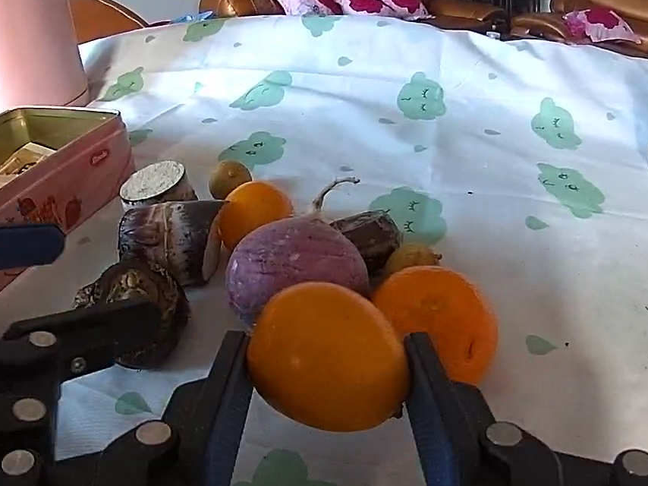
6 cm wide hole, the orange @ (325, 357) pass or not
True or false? True
